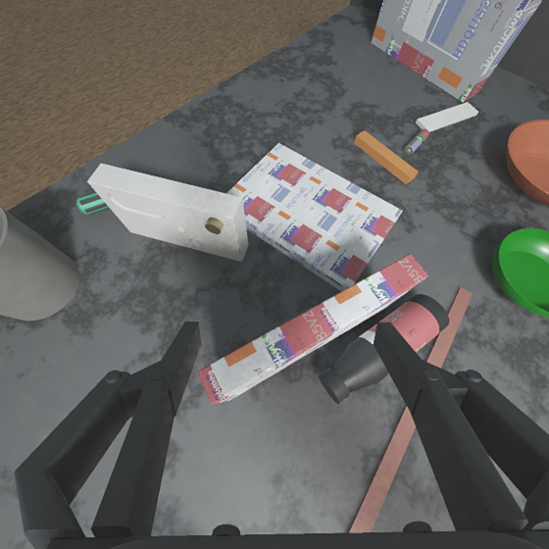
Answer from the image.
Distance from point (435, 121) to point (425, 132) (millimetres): 48
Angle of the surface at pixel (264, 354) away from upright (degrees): 90
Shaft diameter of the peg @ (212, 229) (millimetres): 16
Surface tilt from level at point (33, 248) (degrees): 88
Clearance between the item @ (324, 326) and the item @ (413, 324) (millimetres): 8
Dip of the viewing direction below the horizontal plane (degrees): 66
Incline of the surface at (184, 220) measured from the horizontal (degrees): 90
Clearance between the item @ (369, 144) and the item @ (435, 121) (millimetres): 90
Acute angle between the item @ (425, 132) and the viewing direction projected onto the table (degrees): 39
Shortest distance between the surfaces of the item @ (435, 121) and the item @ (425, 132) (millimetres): 12
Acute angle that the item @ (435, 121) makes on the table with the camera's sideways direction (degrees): 25
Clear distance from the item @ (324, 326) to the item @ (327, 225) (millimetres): 12
